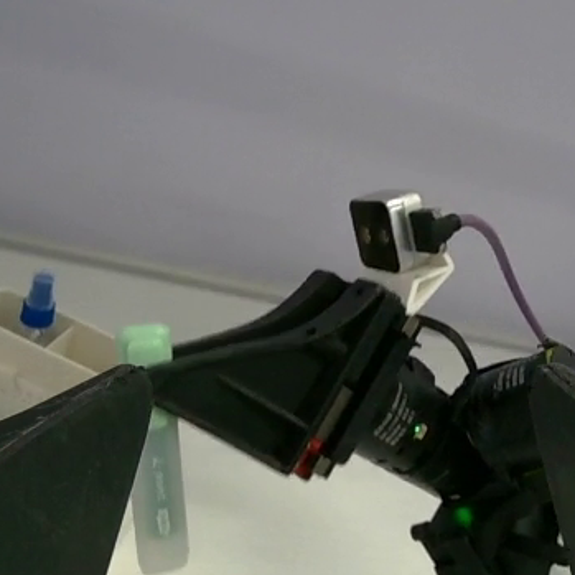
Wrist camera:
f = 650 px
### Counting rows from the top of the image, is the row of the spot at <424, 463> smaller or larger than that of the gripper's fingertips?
larger

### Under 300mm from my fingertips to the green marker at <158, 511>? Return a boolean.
true

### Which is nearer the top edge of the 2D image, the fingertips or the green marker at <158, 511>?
the fingertips

